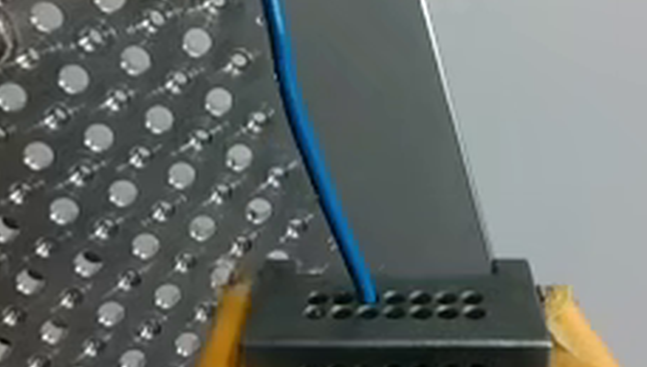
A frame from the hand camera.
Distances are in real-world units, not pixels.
How far is it from pixel (207, 134) over to pixel (7, 249)?
0.077 m
Looking at this photo, what's the depth of pixel (207, 134)?
0.282 m
Camera-to-pixel (88, 331) range?
0.301 m
At what distance from the camera does pixel (461, 193) appear?
0.292 m
What's the camera depth reading for pixel (142, 258)?
0.294 m
Could you estimate how far pixel (306, 230) is from the camera?
0.293 m
